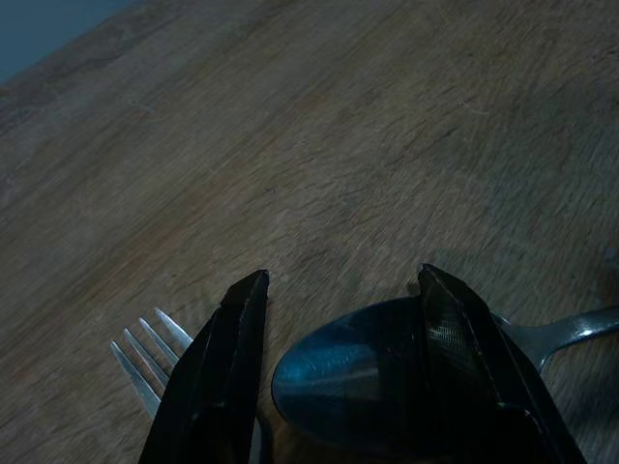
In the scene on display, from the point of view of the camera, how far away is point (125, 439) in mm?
114

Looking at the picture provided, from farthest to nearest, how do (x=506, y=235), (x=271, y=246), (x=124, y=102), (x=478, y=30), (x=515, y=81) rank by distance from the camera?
1. (x=124, y=102)
2. (x=478, y=30)
3. (x=515, y=81)
4. (x=271, y=246)
5. (x=506, y=235)

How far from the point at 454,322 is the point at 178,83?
21.7 centimetres

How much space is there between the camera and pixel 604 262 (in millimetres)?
113

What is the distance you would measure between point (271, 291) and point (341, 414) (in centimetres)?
5.0

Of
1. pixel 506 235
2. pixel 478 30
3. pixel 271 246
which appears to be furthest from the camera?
pixel 478 30

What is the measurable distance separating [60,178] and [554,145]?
228 mm

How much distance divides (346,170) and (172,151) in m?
0.092

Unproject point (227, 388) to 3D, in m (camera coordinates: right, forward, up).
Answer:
(-0.015, 0.069, -0.028)

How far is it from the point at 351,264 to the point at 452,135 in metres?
0.069

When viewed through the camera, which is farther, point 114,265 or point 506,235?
point 114,265

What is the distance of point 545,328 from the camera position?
0.106 metres

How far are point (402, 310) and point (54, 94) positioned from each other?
28.1 cm

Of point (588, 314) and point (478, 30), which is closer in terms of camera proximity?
point (588, 314)

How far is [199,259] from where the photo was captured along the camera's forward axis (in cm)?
15.0

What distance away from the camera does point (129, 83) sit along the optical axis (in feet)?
0.825

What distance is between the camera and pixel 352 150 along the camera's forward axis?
166mm

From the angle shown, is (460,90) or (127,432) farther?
(460,90)

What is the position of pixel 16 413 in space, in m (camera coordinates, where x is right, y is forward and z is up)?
(-0.096, 0.128, -0.059)

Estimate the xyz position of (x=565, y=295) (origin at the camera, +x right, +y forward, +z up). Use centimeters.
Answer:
(7.1, 11.0, -1.8)

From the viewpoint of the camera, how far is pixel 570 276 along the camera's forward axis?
4.45 inches

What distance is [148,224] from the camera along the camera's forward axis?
6.63 inches

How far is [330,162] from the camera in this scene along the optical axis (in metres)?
0.164
